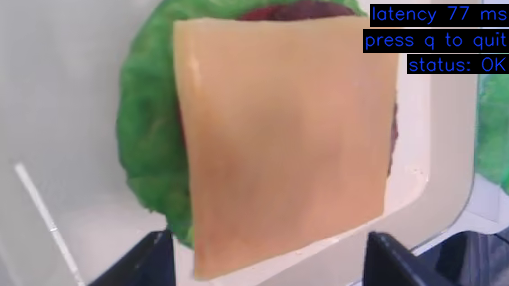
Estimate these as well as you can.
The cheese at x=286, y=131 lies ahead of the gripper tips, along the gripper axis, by 41 mm.
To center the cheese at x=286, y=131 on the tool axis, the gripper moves 6 mm to the right and 20 mm up.
